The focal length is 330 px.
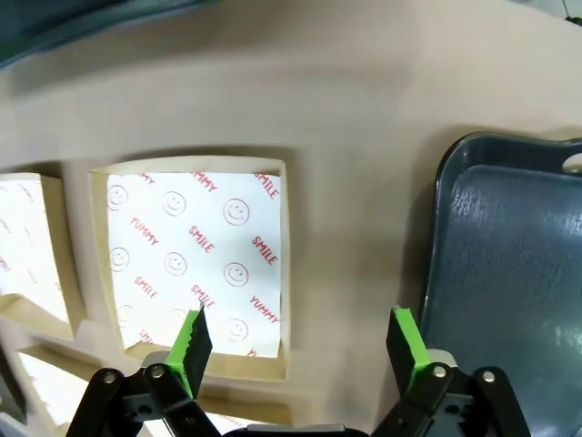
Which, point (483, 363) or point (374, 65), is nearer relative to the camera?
point (374, 65)

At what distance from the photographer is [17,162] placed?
0.221 metres

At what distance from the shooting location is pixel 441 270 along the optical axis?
0.648 ft

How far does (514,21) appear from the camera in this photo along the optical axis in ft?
0.500

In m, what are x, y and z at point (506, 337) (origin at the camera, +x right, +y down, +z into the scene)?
(0.159, 0.084, 0.204)

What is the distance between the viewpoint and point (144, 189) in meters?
0.207

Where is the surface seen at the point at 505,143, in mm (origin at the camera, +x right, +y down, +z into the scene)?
(119, -47, 157)

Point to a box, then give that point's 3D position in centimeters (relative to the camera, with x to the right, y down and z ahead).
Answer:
[195, 259], at (-6.8, 2.3, 21.8)

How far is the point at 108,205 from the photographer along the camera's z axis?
0.207m

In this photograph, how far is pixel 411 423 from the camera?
7.4 centimetres

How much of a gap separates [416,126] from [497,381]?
146mm

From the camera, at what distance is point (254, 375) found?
213 mm

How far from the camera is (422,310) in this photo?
187 millimetres

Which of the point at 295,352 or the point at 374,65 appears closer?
the point at 374,65

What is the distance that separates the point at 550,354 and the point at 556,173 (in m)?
0.152

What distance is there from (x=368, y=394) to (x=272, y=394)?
0.077 metres

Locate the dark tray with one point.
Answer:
(509, 265)

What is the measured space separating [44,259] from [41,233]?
25 mm
